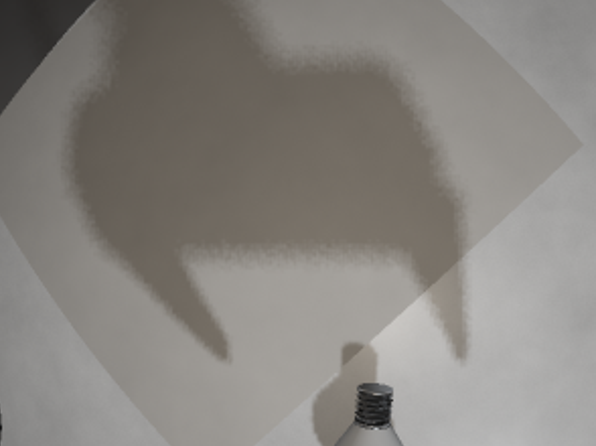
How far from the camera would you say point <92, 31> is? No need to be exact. 26 centimeters
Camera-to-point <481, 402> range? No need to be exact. 20 centimeters
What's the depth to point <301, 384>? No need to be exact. 21 centimeters
